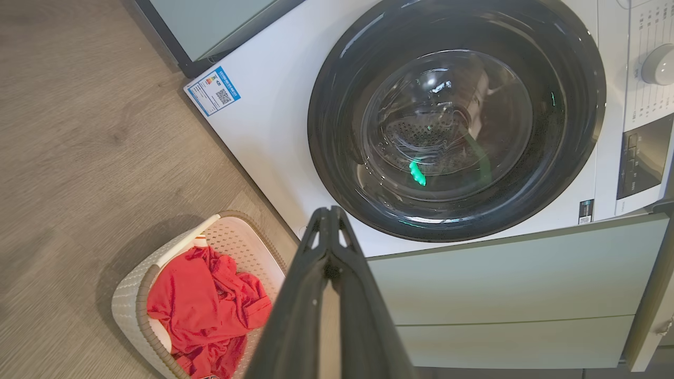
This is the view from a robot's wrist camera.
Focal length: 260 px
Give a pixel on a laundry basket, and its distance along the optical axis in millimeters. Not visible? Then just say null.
[129, 294], 318 millimetres
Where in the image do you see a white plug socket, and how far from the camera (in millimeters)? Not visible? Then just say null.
null
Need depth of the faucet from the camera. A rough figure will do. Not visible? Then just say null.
null
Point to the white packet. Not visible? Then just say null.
null
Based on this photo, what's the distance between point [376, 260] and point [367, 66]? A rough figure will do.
551 millimetres
